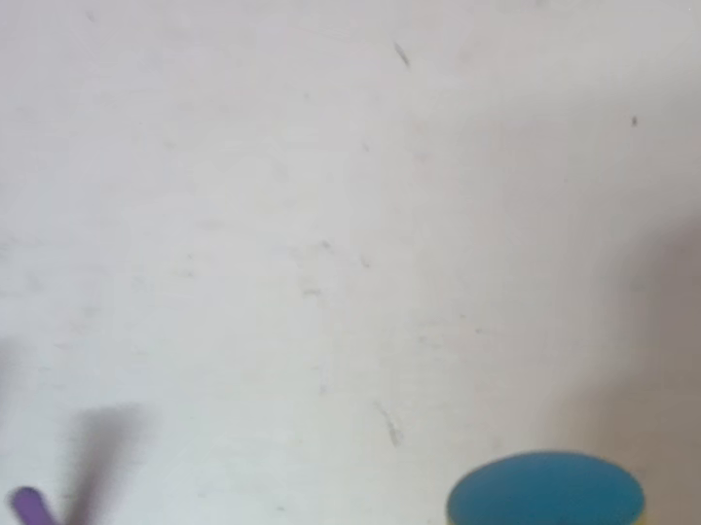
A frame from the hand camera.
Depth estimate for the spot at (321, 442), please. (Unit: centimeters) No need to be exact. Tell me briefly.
The camera sees the spot at (321, 442) at a depth of 14 centimeters.
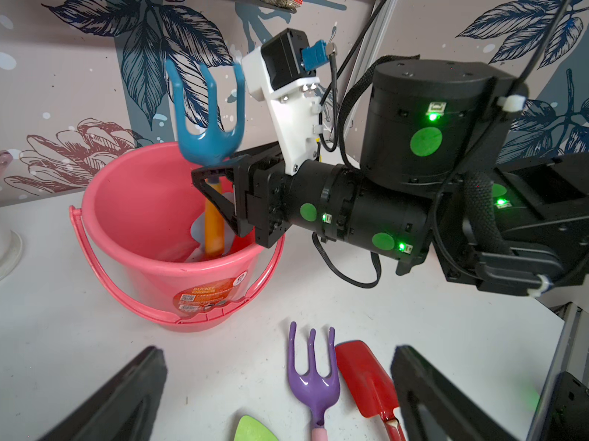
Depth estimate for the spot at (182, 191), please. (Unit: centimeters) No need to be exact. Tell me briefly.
The camera sees the spot at (182, 191) at a depth of 37 centimeters.
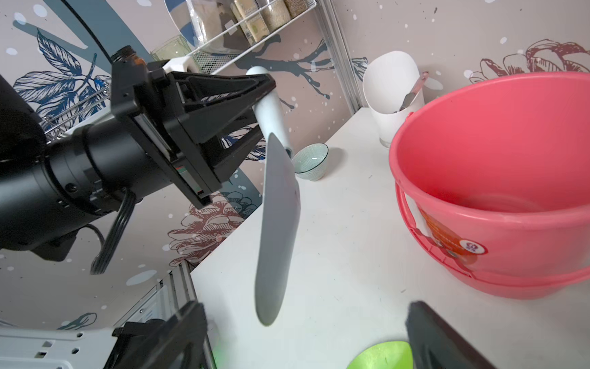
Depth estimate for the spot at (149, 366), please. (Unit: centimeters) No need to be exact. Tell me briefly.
The camera sees the spot at (149, 366) at a depth of 7 centimeters.
